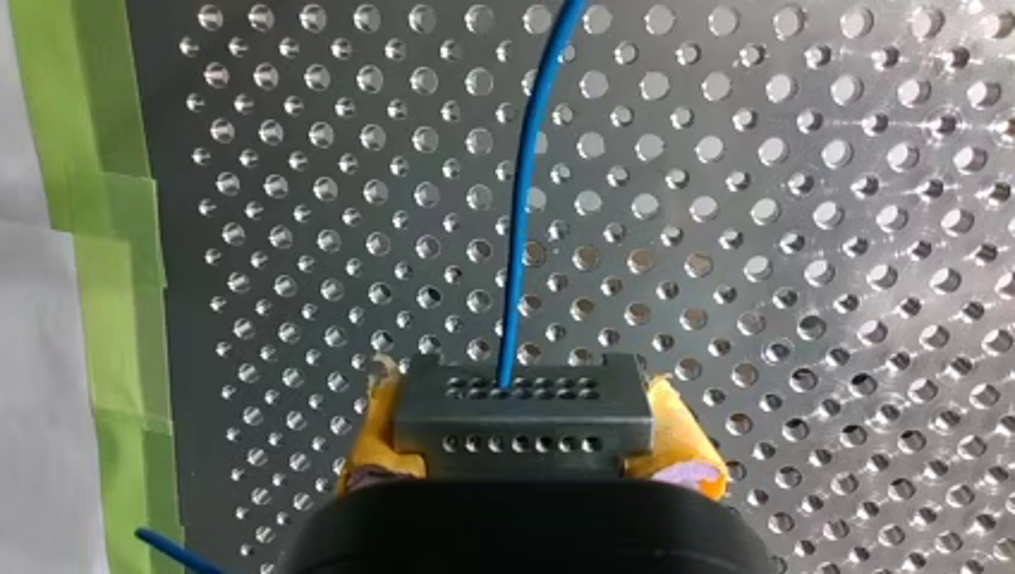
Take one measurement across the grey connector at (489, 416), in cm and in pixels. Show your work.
Real size ≈ 4.4 cm
Endpoints: (393, 416), (649, 416)
Size in pixels = 649 - 393 = 256 px
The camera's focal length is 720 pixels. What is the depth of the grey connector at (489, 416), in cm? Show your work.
Depth = focal length × real size / size in pixels = 720 × 4.4 / 256 = 12.4 cm
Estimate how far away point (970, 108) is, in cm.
22.5
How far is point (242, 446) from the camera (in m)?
0.319
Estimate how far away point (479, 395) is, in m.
0.132
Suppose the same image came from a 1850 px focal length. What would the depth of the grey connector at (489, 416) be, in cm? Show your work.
Depth = focal length × real size / size in pixels = 1850 × 4.4 / 256 = 31.8 cm
